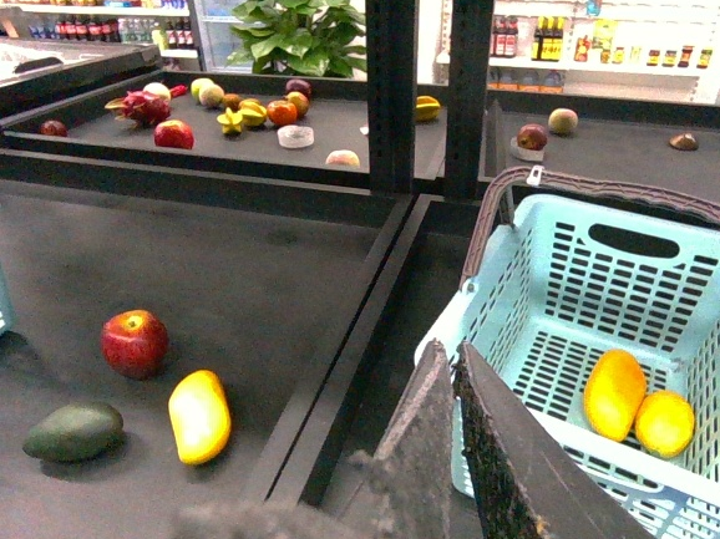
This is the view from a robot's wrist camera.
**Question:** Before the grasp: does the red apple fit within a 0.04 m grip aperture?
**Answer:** no

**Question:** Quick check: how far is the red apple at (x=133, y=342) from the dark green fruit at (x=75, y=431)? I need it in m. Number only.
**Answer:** 0.114

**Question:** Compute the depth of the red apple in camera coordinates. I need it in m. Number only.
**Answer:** 0.596

